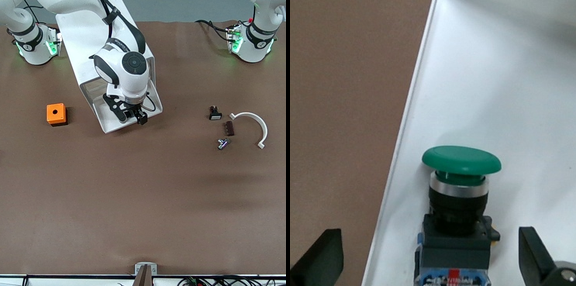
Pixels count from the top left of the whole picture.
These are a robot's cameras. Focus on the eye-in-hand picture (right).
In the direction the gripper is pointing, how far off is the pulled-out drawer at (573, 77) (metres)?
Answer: Around 0.036 metres forward.
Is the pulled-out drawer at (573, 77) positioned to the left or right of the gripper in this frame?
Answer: Should be right.
